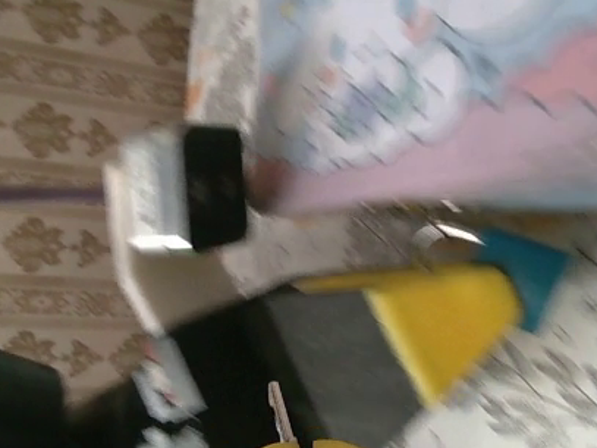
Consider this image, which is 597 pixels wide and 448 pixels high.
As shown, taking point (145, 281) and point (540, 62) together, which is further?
point (145, 281)

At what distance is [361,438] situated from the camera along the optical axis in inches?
6.26

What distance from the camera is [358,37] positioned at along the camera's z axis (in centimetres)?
16.1

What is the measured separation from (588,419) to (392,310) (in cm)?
7.3

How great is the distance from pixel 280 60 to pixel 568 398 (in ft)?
0.490

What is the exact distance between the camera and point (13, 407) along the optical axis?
18.3cm

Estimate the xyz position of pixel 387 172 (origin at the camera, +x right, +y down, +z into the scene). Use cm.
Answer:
(2.2, -1.3, 14.4)

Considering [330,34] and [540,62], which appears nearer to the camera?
[540,62]

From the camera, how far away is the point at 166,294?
18.7cm

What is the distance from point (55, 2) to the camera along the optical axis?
71.7cm

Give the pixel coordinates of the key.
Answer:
[280,412]

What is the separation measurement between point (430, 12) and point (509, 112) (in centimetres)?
3.7

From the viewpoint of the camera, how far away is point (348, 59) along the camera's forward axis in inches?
6.52

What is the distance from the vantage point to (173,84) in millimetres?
776

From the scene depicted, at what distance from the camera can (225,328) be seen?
16.9 centimetres

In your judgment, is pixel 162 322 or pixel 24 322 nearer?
pixel 162 322

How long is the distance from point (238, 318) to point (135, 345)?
62.6 centimetres

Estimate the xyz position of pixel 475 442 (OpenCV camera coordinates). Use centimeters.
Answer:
(6.6, 8.1, 20.7)

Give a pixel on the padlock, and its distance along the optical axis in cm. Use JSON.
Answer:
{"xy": [531, 276], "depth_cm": 15.6}
